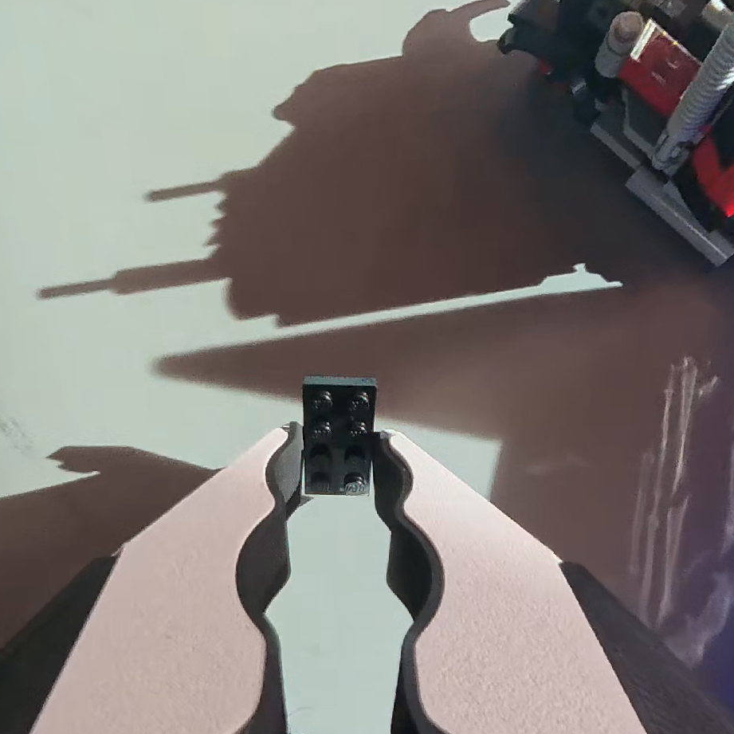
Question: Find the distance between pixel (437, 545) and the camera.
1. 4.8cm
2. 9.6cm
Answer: 2

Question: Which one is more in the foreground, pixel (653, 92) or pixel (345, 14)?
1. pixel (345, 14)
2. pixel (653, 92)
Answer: 2

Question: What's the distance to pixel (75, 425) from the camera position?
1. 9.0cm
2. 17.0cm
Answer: 2

